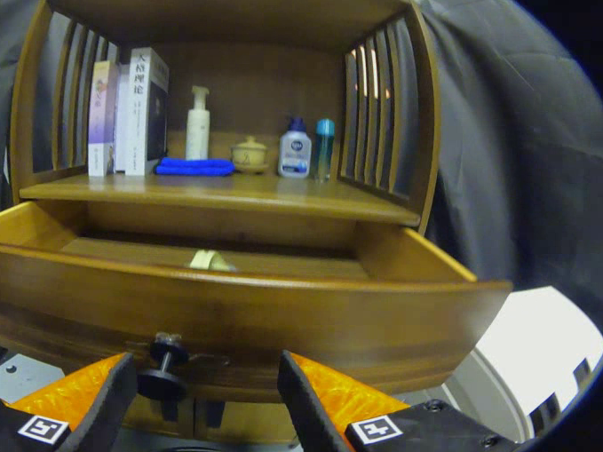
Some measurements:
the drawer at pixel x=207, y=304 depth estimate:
13 cm
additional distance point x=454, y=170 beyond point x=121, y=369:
83 cm
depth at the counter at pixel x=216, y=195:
30 cm
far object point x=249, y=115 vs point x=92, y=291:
point x=249, y=115
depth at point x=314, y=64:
59 cm
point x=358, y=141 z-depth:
55 cm
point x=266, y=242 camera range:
49 cm
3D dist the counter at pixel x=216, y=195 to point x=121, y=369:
23 cm
